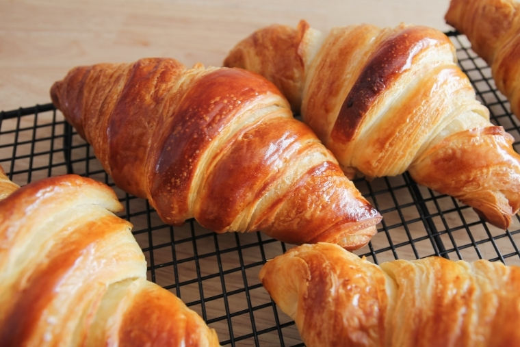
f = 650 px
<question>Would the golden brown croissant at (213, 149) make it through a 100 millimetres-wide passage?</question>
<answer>Yep.</answer>
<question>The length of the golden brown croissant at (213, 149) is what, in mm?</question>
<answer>140 millimetres.</answer>
